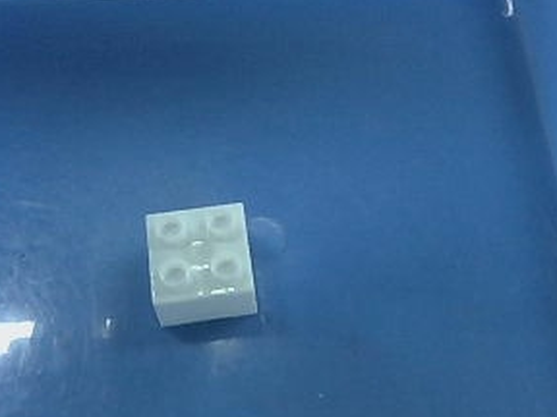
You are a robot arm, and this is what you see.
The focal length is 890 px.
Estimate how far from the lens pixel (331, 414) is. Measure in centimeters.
27.9
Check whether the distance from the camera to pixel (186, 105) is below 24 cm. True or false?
false
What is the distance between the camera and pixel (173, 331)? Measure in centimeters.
29.5
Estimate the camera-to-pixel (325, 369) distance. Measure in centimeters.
28.6
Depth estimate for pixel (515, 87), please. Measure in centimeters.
33.8
